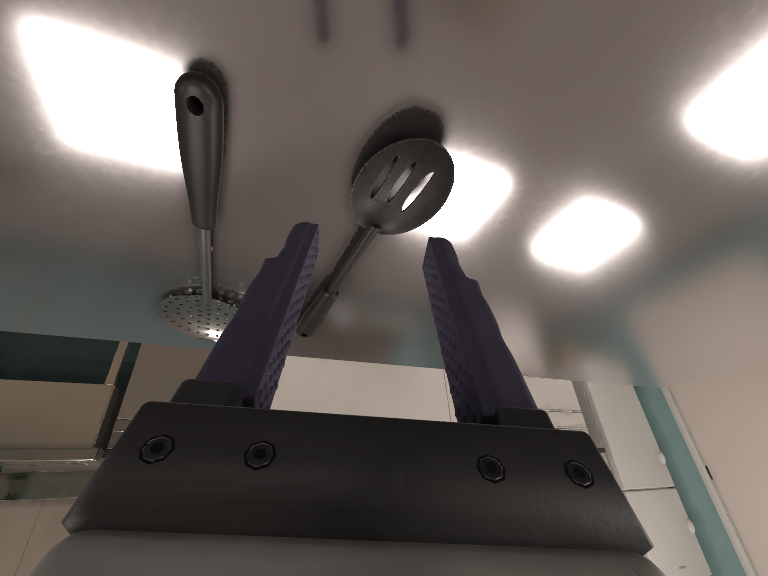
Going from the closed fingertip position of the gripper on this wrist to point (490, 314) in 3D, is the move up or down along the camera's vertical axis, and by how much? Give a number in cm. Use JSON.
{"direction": "down", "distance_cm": 2.8}

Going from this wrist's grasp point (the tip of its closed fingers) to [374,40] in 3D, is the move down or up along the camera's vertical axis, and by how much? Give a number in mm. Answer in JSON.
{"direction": "up", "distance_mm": 109}

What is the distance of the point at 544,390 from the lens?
268.1 cm

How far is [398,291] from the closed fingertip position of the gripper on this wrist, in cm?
23.8

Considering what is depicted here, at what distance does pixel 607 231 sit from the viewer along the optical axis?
32.8 cm

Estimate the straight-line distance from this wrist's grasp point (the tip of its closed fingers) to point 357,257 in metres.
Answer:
0.155

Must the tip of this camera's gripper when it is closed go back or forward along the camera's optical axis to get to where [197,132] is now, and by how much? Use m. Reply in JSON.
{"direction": "forward", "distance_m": 0.037}

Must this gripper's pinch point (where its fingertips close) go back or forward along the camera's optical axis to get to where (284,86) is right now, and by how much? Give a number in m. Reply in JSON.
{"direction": "forward", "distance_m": 0.033}

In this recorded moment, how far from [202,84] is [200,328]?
1.085 feet

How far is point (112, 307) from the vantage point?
400 millimetres

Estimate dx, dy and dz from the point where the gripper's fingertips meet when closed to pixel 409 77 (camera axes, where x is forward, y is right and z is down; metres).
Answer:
(0.032, 0.020, -0.100)

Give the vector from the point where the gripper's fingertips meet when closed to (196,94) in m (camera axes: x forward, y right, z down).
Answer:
(0.019, -0.094, -0.083)

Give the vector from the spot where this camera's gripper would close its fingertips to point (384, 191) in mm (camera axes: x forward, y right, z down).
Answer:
(101, 6, -54)

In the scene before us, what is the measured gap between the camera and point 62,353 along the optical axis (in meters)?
2.050

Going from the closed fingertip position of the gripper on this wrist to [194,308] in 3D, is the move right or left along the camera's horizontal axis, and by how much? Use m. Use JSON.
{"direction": "left", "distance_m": 0.215}

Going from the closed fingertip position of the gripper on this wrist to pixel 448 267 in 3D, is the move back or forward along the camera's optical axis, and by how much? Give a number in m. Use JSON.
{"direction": "back", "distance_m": 0.028}

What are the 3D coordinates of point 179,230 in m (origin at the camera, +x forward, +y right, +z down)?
(0.297, -0.173, -0.049)

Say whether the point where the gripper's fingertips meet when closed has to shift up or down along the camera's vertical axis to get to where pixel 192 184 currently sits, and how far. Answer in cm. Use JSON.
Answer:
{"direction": "up", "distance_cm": 5.0}
